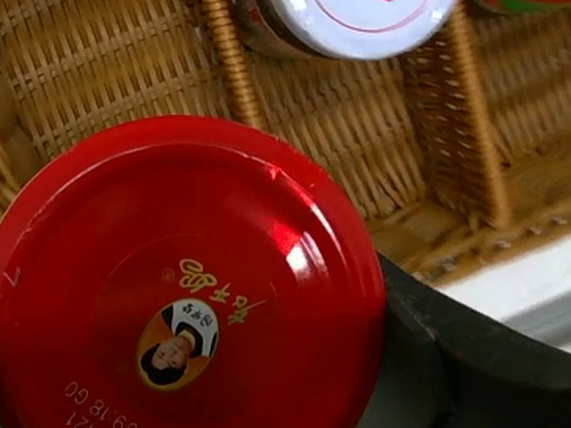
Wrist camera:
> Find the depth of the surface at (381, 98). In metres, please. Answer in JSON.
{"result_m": 0.298}
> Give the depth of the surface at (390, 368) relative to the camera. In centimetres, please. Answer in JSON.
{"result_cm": 10.6}
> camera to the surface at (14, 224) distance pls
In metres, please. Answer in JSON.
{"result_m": 0.093}
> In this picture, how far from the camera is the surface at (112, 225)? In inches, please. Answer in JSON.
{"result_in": 3.8}
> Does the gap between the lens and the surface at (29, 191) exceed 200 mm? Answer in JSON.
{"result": false}
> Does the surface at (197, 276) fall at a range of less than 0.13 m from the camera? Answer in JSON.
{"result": true}
